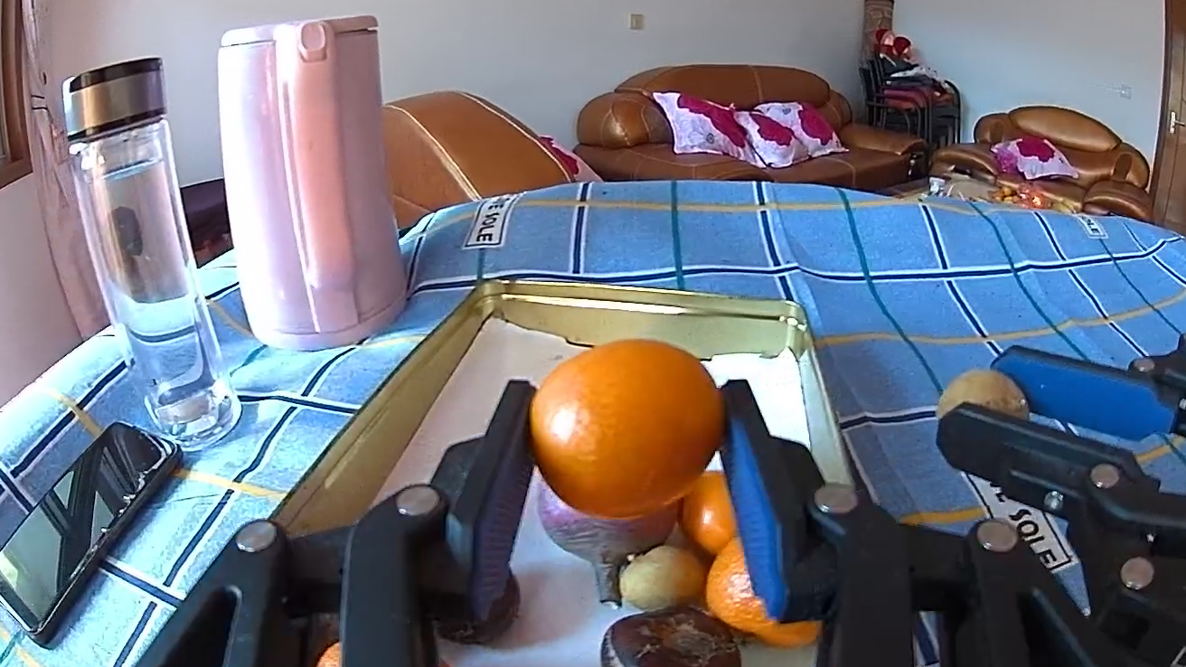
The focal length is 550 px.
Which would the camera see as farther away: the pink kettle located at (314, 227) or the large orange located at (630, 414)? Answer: pink kettle
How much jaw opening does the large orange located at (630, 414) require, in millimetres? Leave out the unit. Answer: 37
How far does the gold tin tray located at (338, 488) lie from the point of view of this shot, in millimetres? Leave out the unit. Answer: 187
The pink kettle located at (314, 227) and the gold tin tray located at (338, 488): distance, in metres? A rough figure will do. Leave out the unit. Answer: 0.15
